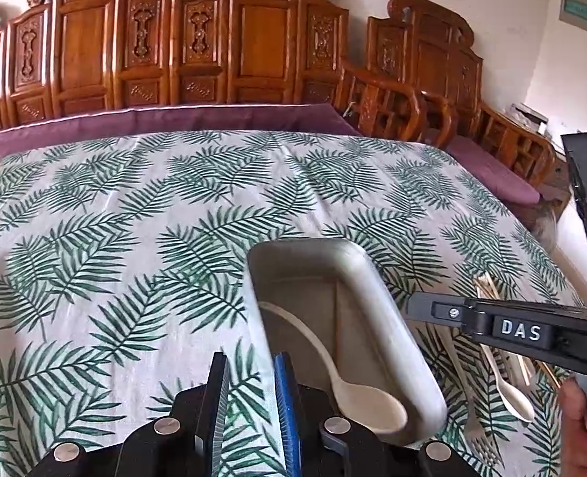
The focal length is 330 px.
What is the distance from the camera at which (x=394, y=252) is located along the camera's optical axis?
17.00 inches

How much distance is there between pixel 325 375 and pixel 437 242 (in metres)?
0.306

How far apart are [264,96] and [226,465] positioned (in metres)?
1.285

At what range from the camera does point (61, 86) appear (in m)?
0.969

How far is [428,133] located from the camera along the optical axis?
99.4 cm

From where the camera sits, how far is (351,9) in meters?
1.194

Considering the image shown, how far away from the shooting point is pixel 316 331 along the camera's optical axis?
1.003 feet

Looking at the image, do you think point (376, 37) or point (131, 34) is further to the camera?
point (376, 37)

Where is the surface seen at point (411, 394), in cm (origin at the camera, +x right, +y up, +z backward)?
(10.3, -12.6, -24.4)

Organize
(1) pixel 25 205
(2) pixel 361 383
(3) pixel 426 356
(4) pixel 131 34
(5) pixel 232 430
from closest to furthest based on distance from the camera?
(5) pixel 232 430
(2) pixel 361 383
(3) pixel 426 356
(1) pixel 25 205
(4) pixel 131 34

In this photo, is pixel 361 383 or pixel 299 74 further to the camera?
pixel 299 74

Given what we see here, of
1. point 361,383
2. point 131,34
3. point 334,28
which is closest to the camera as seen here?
point 361,383

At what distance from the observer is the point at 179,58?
1083 millimetres

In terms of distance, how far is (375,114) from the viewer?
3.464 ft

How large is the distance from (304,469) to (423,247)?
1.413 feet

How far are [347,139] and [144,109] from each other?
78.5cm

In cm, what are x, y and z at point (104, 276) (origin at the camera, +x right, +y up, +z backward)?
(-20.1, -3.7, -31.1)

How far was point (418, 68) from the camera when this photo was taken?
1.345 m

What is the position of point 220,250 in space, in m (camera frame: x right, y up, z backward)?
(-0.083, -0.013, -0.373)

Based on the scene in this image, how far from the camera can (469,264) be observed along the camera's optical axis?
44.8cm

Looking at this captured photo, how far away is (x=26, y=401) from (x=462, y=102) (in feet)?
6.255

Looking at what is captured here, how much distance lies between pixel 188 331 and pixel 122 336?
0.062 m

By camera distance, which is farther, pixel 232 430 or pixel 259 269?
pixel 259 269
